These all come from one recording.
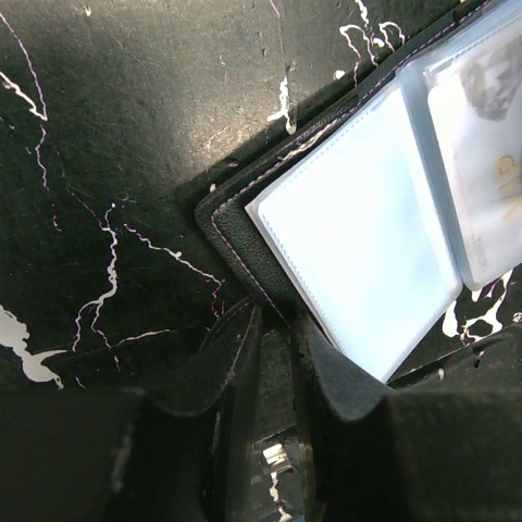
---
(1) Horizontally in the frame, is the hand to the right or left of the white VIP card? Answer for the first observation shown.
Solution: left
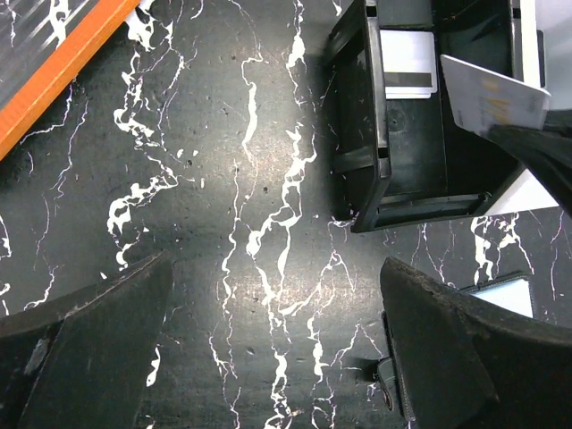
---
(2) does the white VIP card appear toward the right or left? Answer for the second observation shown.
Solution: right
